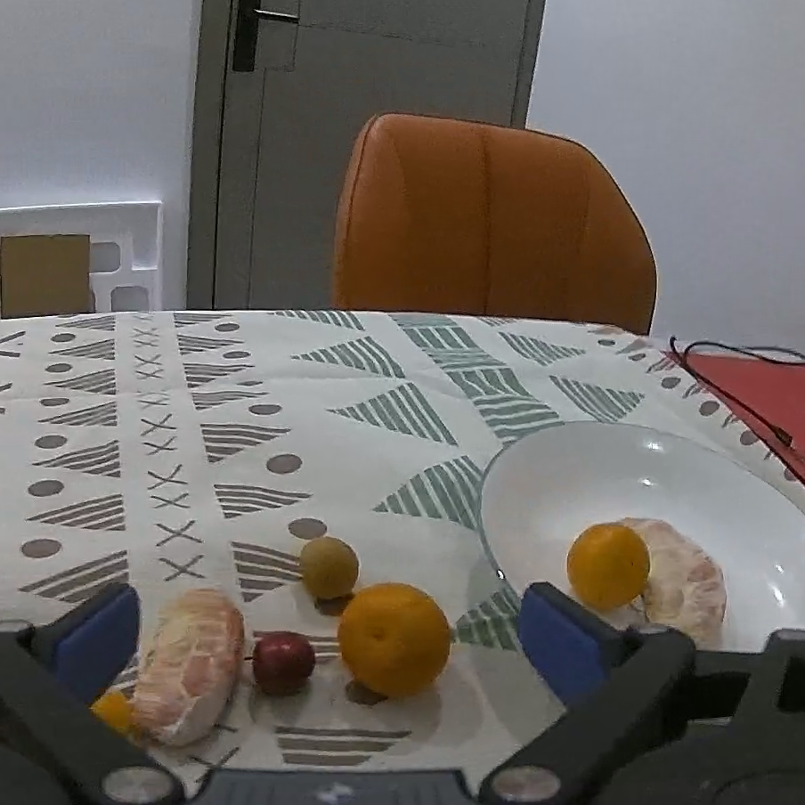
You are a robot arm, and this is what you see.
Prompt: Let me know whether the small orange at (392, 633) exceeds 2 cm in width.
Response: yep

